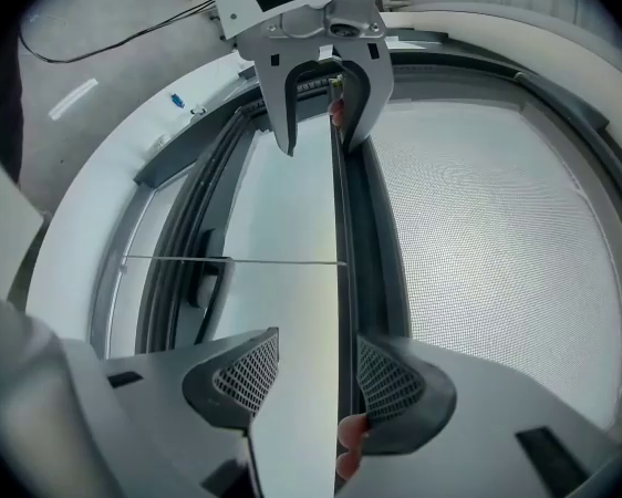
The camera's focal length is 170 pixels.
[request] Please verify whether the lens is less than 70 cm from pixel (260, 149).
1. No 2. Yes
[reply] 2. Yes
[request] Pixel (270, 286) or the bar at (341, 242), which one's closer?
1. the bar at (341, 242) 2. pixel (270, 286)
[reply] 1. the bar at (341, 242)
[request] Is the camera more than 40 cm away from pixel (223, 190)?
1. Yes 2. No
[reply] 2. No
[request] Tell me the distance from the camera to pixel (224, 113).
1. 36.6 cm 2. 52.3 cm
[reply] 1. 36.6 cm
[request] So how far away from us is pixel (466, 262) in this picture?
1. 14.6 cm 2. 6.9 cm
[reply] 1. 14.6 cm
[request] I want to know how far pixel (465, 170) is from the camera.
1. 18.1 cm 2. 11.4 cm
[reply] 1. 18.1 cm
[request] Estimate the camera's range to pixel (439, 138).
1. 21.6 cm 2. 45.8 cm
[reply] 1. 21.6 cm
[request] what's the real distance pixel (439, 138) to the bar at (341, 242)
1. 29.9 cm 2. 14.9 cm 3. 60.0 cm 4. 7.5 cm
[reply] 1. 29.9 cm
